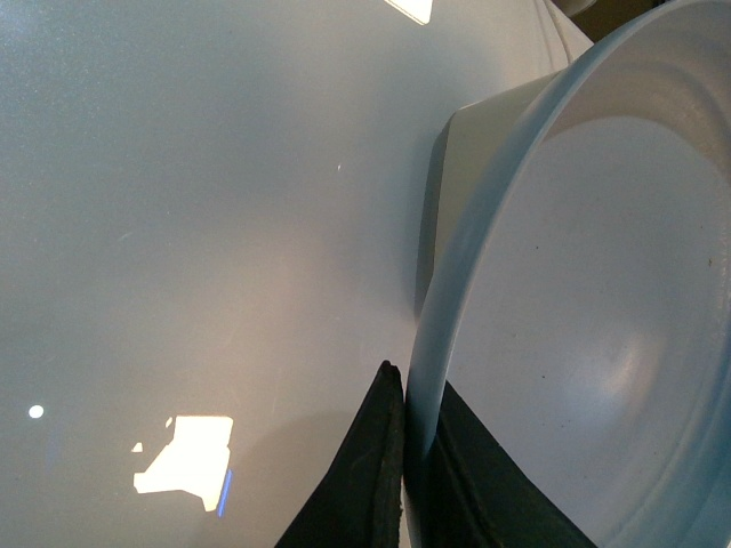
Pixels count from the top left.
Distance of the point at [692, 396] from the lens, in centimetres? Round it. approximately 18 cm
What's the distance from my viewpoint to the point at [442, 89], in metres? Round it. approximately 0.50 m
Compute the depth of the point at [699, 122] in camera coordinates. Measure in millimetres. approximately 145 mm
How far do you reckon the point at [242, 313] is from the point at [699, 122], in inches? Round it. approximately 12 in
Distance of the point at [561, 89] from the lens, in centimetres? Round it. approximately 8 cm
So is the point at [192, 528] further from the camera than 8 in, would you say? yes
